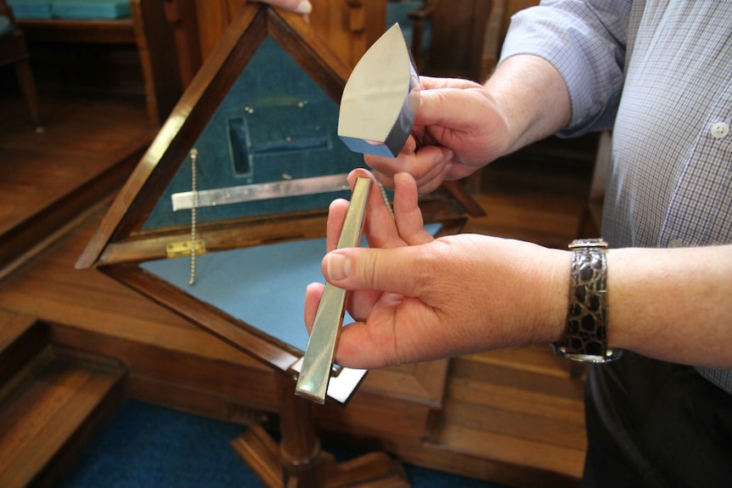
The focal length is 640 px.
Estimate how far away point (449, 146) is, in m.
0.432
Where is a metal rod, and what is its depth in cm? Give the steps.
Location: (330, 309)
Opposite edges: (308, 399), (364, 178)
Size in the image = √((364 - 308)² + (399 - 178)²) = 228 px
Real size ≈ 12.2 cm
Distance from the camera = focal length × real size / size in the image = 640 × 12.2 / 228 = 34.2 cm
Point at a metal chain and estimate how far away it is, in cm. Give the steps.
Location: (193, 215)
Opposite edges: (193, 148), (193, 283)
Size in the image = 283 - 148 = 135 px
Real size ≈ 11.7 cm
Distance from the camera = focal length × real size / size in the image = 640 × 11.7 / 135 = 55.5 cm
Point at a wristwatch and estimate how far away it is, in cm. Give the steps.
Location: (588, 305)
Opposite edges: (586, 361), (589, 239)
Size in the image = √((589 - 586)² + (361 - 239)²) = 122 px
Real size ≈ 6.4 cm
Distance from the camera = focal length × real size / size in the image = 640 × 6.4 / 122 = 33.6 cm
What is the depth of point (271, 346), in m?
0.482
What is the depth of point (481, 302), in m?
0.339
